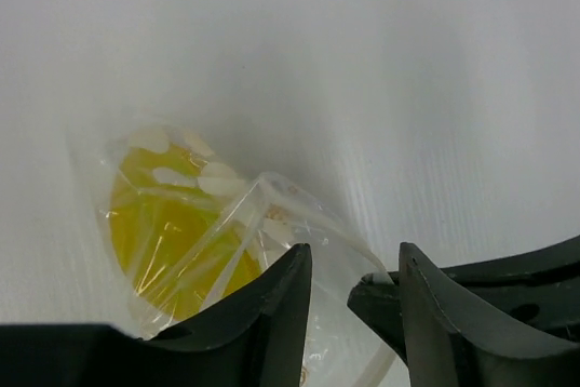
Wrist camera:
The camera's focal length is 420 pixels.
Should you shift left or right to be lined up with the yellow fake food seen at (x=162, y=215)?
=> Left.
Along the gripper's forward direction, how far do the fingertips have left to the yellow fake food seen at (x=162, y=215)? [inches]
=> Around 2.3 in.
